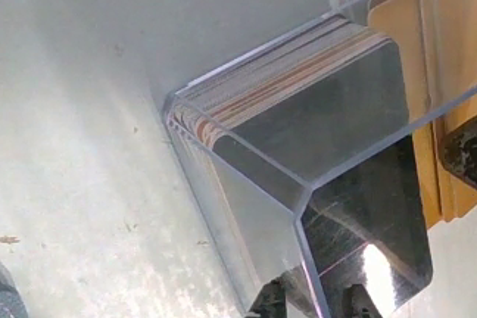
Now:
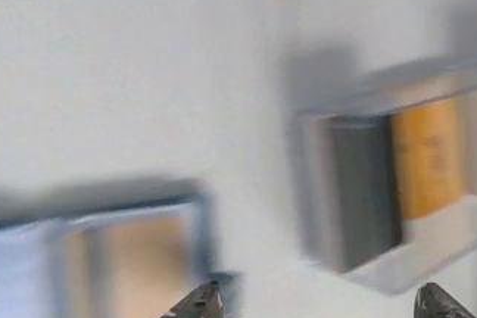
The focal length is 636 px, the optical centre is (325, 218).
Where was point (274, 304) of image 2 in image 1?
out of view
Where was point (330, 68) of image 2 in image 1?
out of view
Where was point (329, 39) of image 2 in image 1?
out of view
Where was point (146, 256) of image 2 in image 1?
out of view
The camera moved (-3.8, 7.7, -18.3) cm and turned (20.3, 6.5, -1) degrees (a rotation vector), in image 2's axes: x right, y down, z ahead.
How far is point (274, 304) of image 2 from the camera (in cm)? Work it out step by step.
In image 1: out of view, so can't triangulate
Depth ~ 35.0 cm
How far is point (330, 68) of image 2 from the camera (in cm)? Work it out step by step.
In image 1: out of view, so can't triangulate
Depth ~ 34.7 cm
